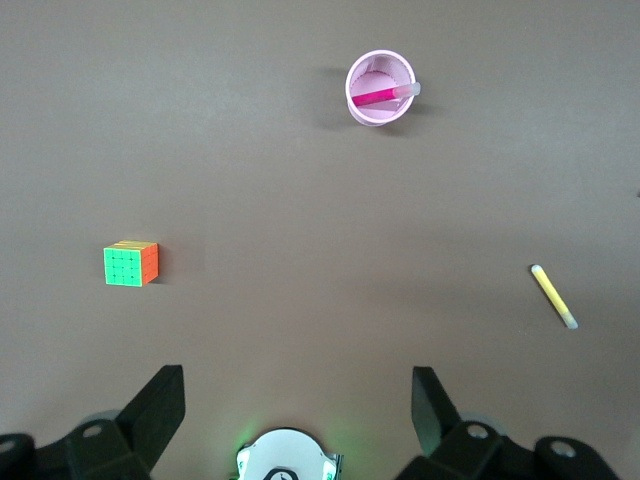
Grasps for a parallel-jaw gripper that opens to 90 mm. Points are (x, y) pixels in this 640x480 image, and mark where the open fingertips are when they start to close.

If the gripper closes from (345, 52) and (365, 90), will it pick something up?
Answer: Yes

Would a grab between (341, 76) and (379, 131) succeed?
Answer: Yes

